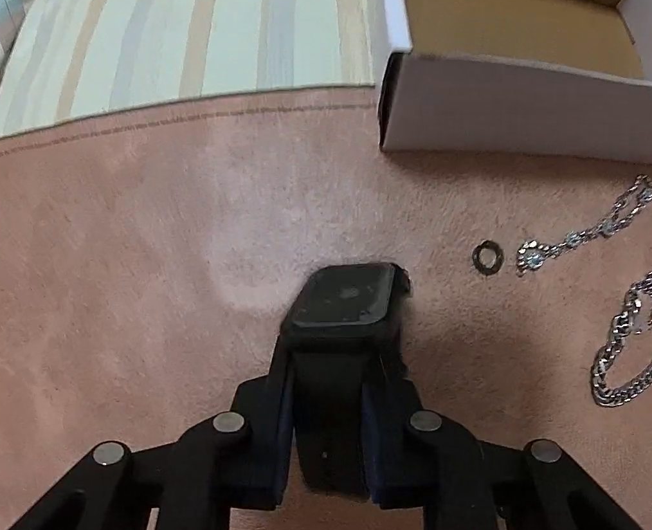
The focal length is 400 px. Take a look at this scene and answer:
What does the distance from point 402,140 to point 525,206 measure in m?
0.063

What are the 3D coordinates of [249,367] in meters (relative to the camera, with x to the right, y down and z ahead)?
(-0.031, 0.042, 0.155)

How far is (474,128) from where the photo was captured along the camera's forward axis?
0.135 meters

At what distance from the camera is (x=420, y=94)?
11.2 centimetres

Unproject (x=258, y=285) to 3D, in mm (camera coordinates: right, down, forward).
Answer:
(-27, 9, 159)

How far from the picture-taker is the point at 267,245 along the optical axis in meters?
0.161

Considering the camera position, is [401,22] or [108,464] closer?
[108,464]

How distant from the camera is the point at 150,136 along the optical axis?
16.9cm

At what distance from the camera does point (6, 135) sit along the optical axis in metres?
0.175

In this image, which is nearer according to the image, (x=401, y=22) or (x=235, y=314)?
(x=401, y=22)

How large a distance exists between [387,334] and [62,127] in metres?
0.200

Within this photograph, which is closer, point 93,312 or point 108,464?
point 108,464

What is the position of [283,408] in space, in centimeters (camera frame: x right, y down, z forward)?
(-1.0, 3.4, 8.9)

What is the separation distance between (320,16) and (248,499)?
0.671 ft

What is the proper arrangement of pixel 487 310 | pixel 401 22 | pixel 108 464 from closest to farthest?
pixel 108 464, pixel 401 22, pixel 487 310

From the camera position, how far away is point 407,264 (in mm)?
157

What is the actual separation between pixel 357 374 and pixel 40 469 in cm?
18.8

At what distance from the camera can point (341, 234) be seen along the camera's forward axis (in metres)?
0.160

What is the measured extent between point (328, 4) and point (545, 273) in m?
0.171

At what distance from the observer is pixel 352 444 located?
0.108m

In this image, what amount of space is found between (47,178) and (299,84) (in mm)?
143

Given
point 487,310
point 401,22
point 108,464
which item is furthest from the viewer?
point 487,310

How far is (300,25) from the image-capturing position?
0.570 feet
